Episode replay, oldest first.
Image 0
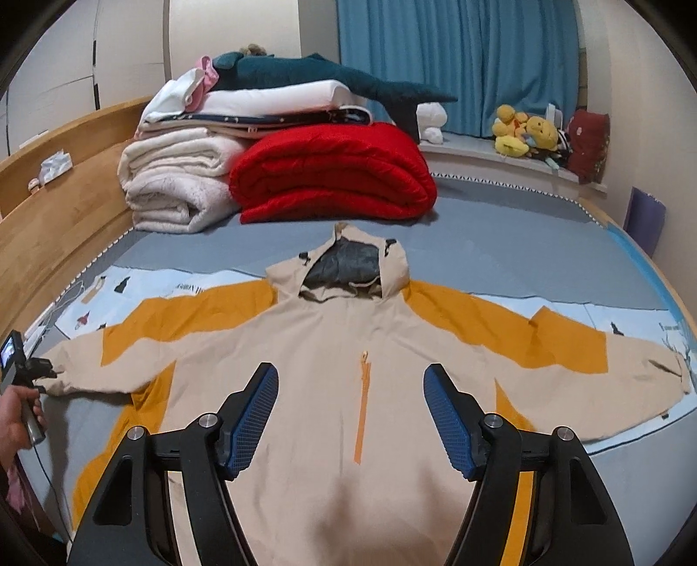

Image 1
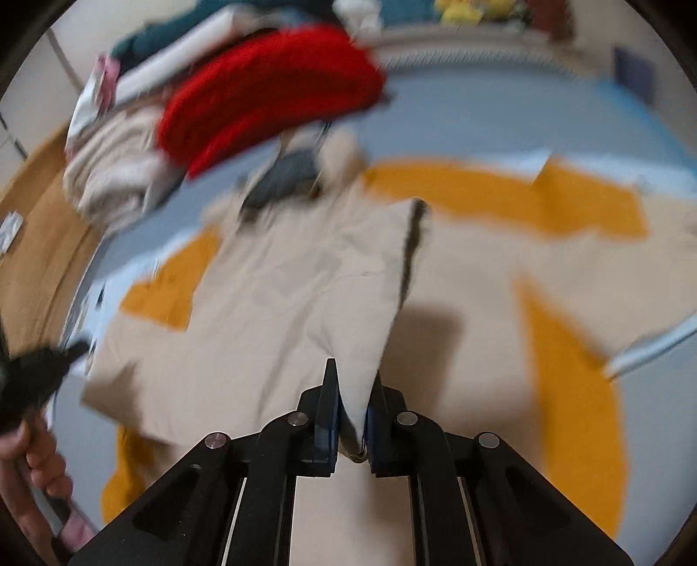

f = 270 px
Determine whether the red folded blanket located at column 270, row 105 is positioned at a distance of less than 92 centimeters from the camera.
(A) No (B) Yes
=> (B)
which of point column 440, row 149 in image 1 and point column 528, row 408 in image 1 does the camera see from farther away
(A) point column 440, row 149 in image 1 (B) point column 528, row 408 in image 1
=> (A)
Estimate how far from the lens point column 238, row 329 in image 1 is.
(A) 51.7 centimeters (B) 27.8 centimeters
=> (B)
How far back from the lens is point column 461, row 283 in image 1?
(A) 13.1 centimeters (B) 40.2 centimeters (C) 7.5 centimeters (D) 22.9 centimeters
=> (D)
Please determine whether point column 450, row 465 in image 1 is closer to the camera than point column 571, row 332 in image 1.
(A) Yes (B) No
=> (A)
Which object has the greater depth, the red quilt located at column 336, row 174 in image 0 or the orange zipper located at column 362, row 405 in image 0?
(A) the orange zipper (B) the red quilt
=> (B)
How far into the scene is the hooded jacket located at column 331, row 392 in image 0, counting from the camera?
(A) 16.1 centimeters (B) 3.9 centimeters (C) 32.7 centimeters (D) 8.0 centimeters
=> (C)
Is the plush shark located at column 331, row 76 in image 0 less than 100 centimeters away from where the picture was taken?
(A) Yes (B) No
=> (A)
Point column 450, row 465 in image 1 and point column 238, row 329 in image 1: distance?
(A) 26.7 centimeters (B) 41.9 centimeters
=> (A)
